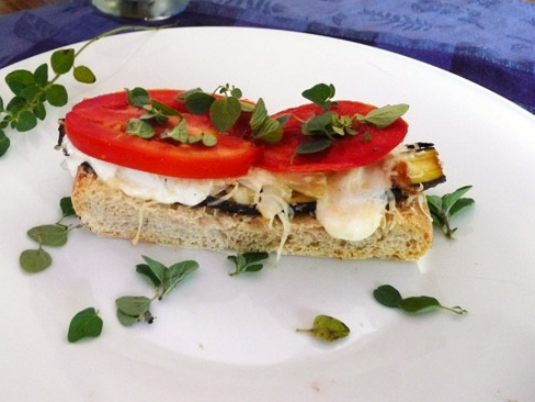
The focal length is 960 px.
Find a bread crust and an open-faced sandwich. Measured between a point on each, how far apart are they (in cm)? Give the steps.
Bread crust: pixel (240, 226), depth ≈ 33.6 cm
Open-faced sandwich: pixel (251, 174), depth ≈ 32.6 cm
Offset across the image ≈ 1.9 cm
Depth offset = 33.6 − 32.6 = 1.0 cm
Total distance = √(offset across the image² + depth offset²) = √(1.9² + 1.0²) = 2.1 cm
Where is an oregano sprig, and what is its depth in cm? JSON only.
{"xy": [0, 114], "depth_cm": 37.1}
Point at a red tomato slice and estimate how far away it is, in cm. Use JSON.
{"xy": [156, 152], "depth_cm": 32.1}
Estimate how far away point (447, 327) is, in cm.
30.1
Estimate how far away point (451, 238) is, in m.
0.331
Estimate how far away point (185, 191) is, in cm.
33.1
